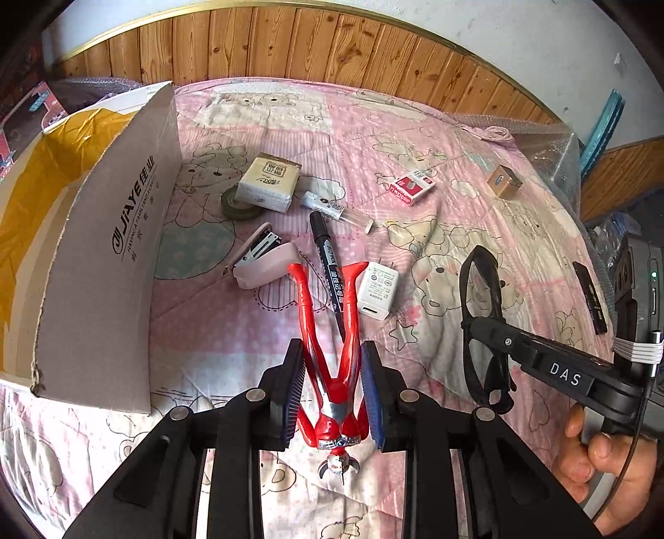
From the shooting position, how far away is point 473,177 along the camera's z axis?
0.406 m

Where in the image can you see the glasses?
(492, 291)

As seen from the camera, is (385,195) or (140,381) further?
(385,195)

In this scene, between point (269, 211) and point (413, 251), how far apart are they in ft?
0.524

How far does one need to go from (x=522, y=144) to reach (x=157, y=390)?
1.052 meters

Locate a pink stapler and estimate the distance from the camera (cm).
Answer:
[262, 261], 20.2 cm

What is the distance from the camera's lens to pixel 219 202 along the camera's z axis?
0.825 ft

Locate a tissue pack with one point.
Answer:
(270,183)

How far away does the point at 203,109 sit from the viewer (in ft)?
1.166

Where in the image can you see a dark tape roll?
[237,205]

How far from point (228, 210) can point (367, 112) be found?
0.393 m

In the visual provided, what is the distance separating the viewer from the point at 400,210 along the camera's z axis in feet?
0.982

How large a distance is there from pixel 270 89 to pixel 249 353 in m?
0.537

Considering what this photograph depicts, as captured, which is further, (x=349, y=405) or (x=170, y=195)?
(x=170, y=195)

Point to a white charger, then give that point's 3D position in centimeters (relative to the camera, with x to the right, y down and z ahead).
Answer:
(378, 290), at (3.9, 0.8, 21.4)

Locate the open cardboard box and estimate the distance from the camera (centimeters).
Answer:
(112, 257), 11.8 centimeters

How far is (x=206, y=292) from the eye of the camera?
20.0cm

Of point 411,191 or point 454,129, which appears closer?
point 411,191

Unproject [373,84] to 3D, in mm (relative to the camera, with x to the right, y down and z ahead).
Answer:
(101, -479, 481)

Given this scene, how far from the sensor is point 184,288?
19.7 centimetres

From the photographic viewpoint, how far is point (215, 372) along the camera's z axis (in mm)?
170

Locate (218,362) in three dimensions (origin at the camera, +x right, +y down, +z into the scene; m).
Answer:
(-0.086, 0.062, 0.174)

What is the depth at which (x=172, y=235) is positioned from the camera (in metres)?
0.219
